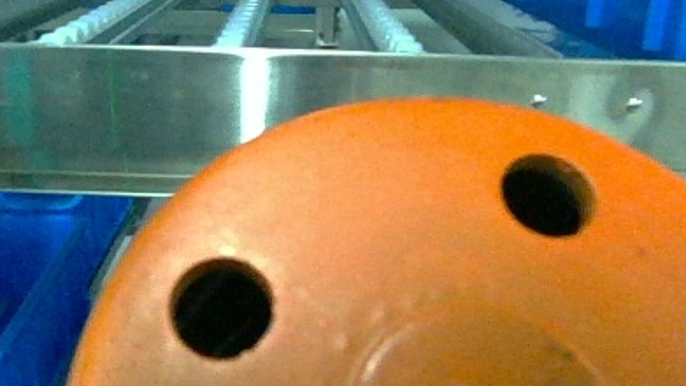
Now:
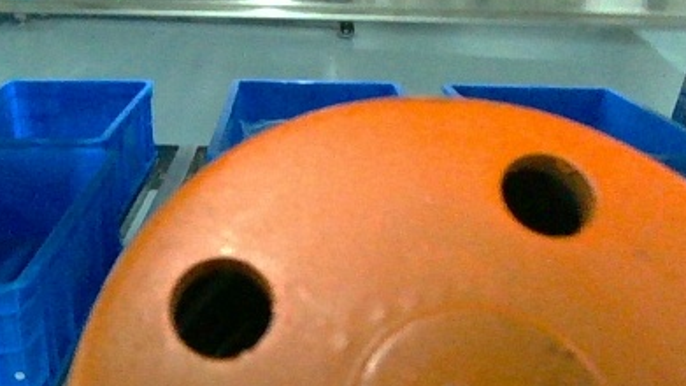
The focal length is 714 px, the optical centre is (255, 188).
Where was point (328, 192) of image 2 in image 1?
moved
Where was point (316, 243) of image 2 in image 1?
moved
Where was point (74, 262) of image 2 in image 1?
[39, 336]
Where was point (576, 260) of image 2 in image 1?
on the gripper
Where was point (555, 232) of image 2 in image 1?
on the gripper
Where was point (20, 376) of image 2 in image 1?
out of view
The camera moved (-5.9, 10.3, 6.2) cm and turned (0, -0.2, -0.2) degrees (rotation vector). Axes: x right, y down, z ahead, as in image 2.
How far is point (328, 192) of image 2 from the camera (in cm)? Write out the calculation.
Match in image 1: it moved, so can't triangulate
Depth ≈ 8.3 cm
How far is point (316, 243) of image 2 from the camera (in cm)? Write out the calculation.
Match in image 1: it moved, so can't triangulate
Depth ≈ 8.1 cm
